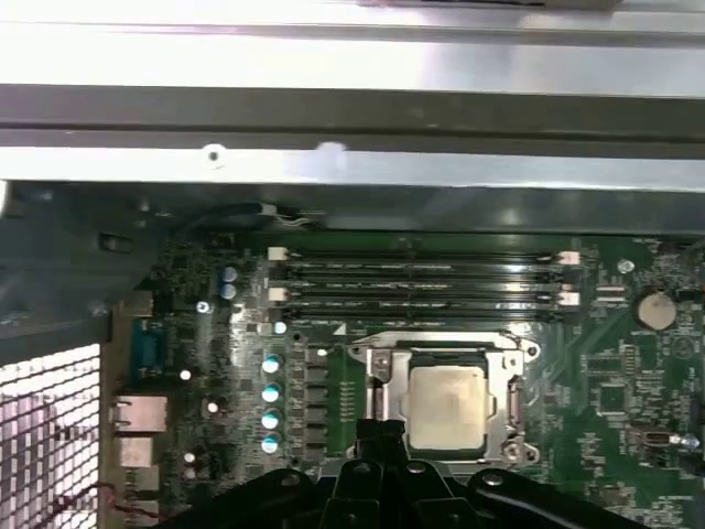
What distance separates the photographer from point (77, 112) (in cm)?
8.5

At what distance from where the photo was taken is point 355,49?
264mm

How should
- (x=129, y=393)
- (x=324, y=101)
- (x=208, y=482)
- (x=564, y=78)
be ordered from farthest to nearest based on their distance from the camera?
(x=564, y=78) > (x=208, y=482) > (x=129, y=393) > (x=324, y=101)

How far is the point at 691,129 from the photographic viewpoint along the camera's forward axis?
8.6cm

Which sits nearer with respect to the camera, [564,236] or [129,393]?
[129,393]

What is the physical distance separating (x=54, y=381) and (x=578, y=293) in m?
0.234

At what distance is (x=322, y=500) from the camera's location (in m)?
0.106

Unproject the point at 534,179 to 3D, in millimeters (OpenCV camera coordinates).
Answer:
(37, -18, 87)

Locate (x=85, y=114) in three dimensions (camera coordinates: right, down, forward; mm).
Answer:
(-52, -30, 85)

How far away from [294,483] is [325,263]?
13.7 cm

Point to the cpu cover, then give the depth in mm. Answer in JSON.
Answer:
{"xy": [512, 389], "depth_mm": 228}

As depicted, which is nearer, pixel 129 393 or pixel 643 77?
pixel 129 393

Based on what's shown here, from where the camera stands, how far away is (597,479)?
234 mm

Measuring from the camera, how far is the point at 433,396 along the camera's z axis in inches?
8.87

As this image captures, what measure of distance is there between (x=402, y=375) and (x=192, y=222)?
127mm

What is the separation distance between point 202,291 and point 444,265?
13.0 centimetres

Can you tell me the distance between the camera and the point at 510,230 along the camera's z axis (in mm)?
229

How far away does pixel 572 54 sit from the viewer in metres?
0.267
